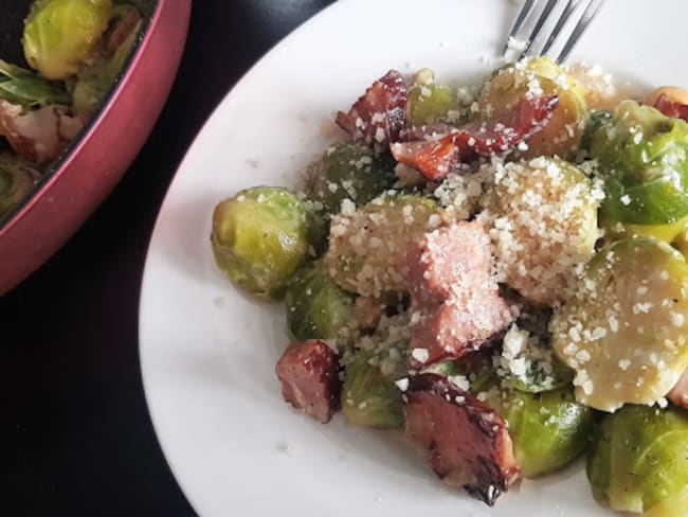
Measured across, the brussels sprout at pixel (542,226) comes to 3 cm.
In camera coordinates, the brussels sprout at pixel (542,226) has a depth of 40 cm.
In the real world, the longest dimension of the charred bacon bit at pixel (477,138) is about 5 cm.
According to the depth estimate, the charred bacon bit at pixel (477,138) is 42 cm from the camera.
